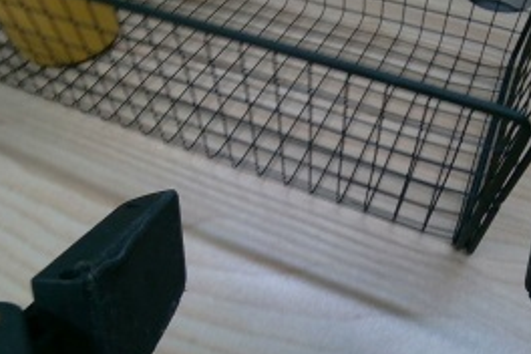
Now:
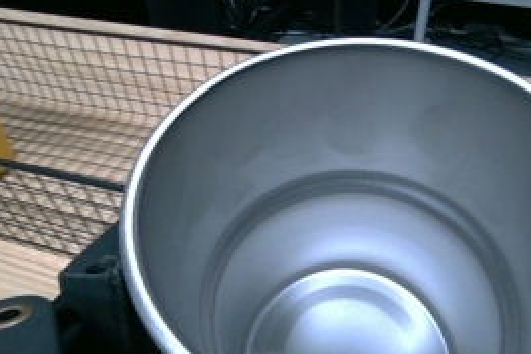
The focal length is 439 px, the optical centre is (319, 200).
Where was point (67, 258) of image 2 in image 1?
[200, 156]
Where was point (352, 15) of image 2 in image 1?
out of view
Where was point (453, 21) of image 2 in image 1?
out of view
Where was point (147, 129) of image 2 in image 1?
[273, 11]
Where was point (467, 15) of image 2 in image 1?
out of view
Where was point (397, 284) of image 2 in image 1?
out of view
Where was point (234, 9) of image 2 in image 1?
out of view
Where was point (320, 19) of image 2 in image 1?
out of view
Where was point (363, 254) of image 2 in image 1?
out of view
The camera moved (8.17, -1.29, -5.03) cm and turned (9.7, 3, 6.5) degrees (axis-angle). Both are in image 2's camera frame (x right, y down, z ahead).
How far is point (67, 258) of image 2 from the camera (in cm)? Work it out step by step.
In image 1: (200, 156)
Lens distortion: small
Corrected for the turn = (200, 156) rotated by (-9.7, -3, -6.5) degrees = (175, 246)
Shift in x = 175 - 67 = 108 px
Pixels from centre = 175 - 319 = -144 px
Depth = (focal length × move right - pixels from centre × move ahead) / shift = (439 × 8.17 - (-144) × (-5.03)) / 108 = (3586.63 - 724.32) / 108 = 2862.31 / 108 = 26.5 cm
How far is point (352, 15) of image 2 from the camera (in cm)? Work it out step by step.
In image 1: out of view, so can't triangulate
Estimated depth ≈ 164.3 cm
